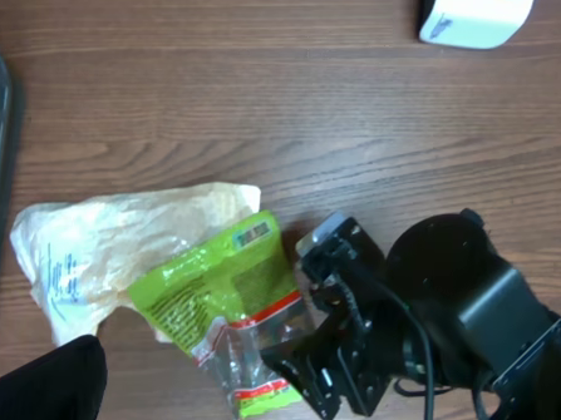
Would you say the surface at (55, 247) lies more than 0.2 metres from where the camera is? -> Yes.
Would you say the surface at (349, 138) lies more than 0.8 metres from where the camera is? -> No.
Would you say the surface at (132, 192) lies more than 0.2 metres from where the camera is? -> Yes.
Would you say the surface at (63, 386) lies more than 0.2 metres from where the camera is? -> No.
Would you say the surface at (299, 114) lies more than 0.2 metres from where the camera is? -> Yes.
